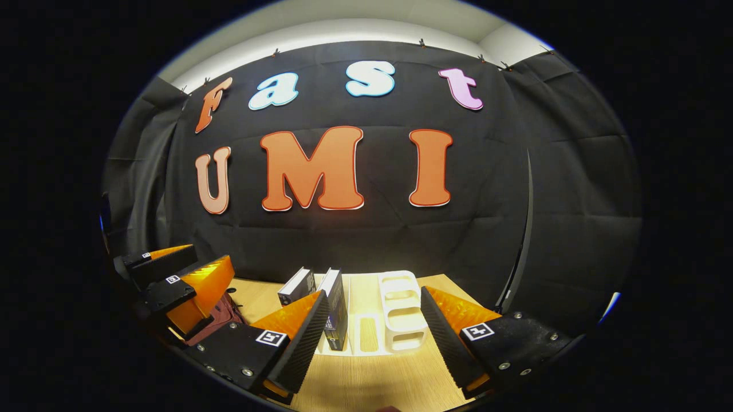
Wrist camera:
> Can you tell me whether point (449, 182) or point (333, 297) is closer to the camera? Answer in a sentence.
The closer one is point (333, 297).
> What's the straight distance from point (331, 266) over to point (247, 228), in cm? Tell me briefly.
35.9 cm or so.
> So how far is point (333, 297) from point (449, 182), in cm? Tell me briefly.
Approximately 52.4 cm.
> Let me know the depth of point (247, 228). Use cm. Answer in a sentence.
It's about 57.2 cm away.
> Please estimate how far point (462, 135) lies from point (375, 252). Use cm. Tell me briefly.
Looks like 57.6 cm.
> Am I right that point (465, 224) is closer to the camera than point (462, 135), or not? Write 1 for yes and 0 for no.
0
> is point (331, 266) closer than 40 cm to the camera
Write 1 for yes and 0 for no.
0
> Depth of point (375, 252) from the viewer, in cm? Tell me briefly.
Approximately 62.7 cm.
